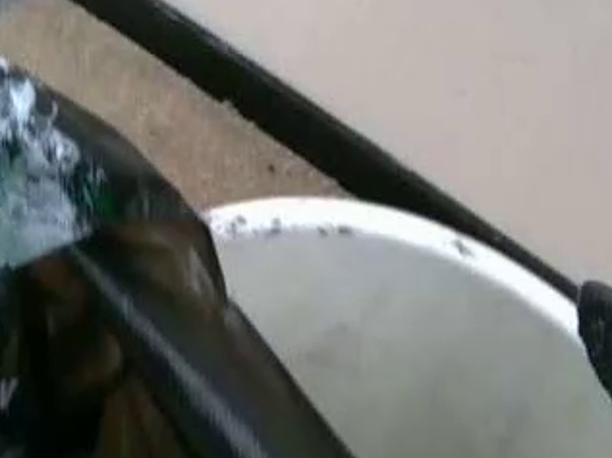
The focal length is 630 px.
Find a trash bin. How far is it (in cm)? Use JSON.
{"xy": [445, 366], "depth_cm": 25.6}
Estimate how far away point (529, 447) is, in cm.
24.6
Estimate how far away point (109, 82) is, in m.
0.680
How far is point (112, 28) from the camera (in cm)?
72.2
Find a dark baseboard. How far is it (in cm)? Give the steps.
Pixel: (294, 120)
Edge pixels: (282, 143), (312, 100)
Apparent size = √((312 − 282)² + (143 − 100)²) = 52 px
Actual size ≈ 5.0 cm
Distance = focal length × actual size / apparent size = 630 × 5.0 / 52 = 60.6 cm
